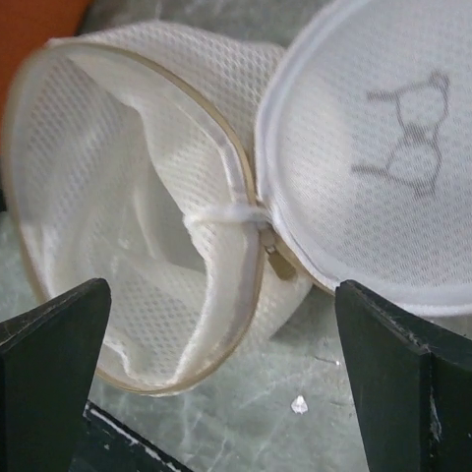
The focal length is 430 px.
1. Want the laundry bag near [426, 171] closer to the image centre? Push it from which side, right or left? Return JSON.
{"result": "right"}
2. For a person standing where the camera is and facing the same way, which hand, left or right, is nearer to the lid near [452, 132]? Return JSON.
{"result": "right"}
3. Measured horizontally, which side edge of the photo is a longer distance from the laundry bag near [426, 171]: right or left? Return JSON.
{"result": "left"}
